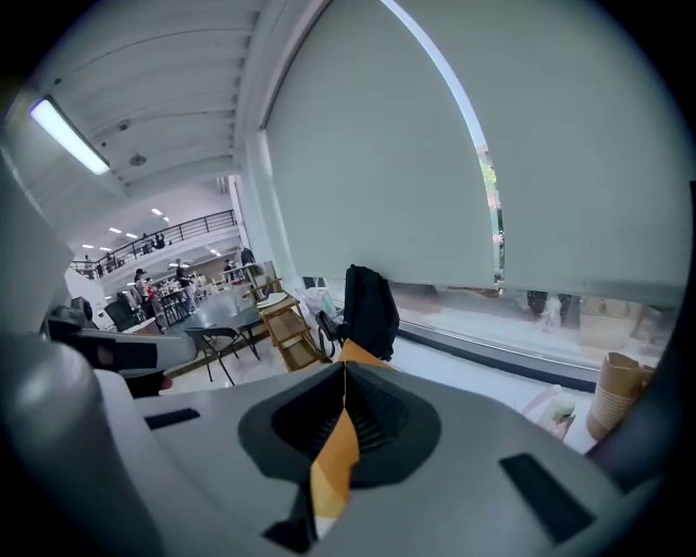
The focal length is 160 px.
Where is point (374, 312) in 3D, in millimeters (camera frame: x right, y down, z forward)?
(128, 138, 773)

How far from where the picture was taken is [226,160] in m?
1.876

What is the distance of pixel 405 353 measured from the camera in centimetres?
78.6

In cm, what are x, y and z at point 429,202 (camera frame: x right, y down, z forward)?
(28.8, -28.8, 51.5)

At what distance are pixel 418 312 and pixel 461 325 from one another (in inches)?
12.12

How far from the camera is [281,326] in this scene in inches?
51.13

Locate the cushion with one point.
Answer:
(335, 458)

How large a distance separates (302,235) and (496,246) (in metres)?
1.294

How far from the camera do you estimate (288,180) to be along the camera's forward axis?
4.003 feet

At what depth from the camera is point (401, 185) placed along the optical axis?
0.565m

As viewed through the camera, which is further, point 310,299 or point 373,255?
point 310,299

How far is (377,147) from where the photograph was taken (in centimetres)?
56.0

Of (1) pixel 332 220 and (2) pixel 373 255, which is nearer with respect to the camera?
(2) pixel 373 255

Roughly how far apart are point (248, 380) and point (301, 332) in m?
0.852

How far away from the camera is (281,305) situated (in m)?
1.093

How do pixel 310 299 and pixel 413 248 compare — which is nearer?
pixel 413 248

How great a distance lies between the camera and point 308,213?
116.1 cm

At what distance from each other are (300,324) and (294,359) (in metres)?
0.457
